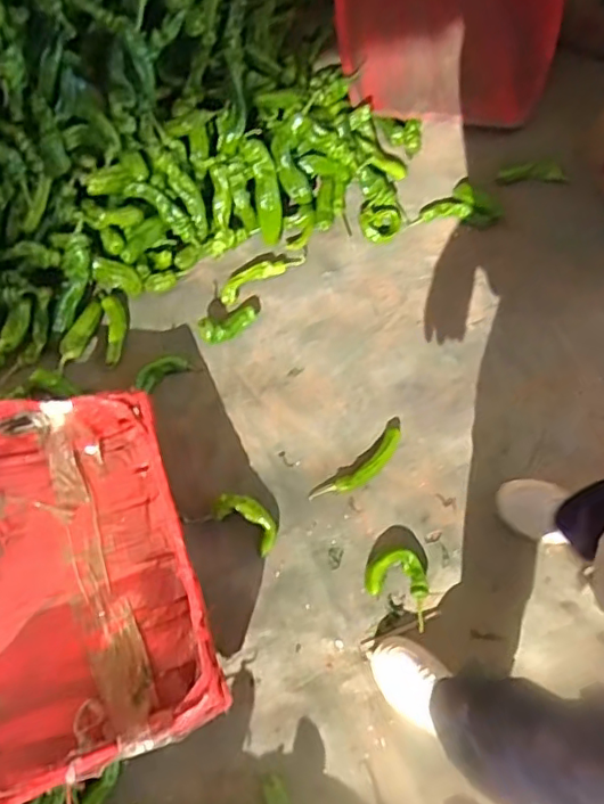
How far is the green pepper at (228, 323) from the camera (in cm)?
121.3
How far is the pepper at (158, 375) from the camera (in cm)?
119.7
